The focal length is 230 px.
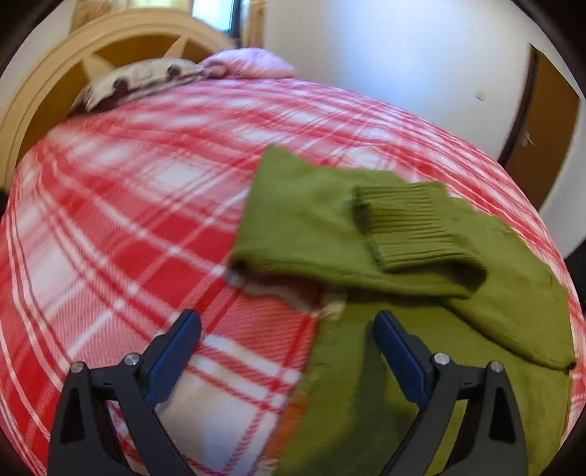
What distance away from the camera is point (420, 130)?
551 millimetres

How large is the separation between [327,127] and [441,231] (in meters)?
0.32

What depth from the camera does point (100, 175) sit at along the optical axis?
19.2 cm

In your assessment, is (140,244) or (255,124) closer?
(140,244)

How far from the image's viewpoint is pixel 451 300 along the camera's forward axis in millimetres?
121

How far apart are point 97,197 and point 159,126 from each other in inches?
8.85

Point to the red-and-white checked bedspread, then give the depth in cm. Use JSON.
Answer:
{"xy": [110, 220], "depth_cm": 14.5}

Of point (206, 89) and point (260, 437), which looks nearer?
point (260, 437)

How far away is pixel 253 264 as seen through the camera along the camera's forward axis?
120 millimetres

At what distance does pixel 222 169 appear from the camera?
0.22 metres

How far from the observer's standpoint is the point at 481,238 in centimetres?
17.6

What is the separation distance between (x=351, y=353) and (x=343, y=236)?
71 mm

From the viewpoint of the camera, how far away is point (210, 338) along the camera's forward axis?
9.9 cm

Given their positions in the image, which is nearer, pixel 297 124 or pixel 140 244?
pixel 140 244

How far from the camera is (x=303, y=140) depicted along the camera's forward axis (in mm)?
303

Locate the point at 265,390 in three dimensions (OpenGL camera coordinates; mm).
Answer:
(-10, -62, -86)

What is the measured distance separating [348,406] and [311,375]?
24 mm

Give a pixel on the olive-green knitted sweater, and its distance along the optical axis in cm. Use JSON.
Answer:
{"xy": [421, 256], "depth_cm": 11.7}

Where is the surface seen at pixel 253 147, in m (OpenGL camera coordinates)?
(-0.044, 0.134, -0.268)
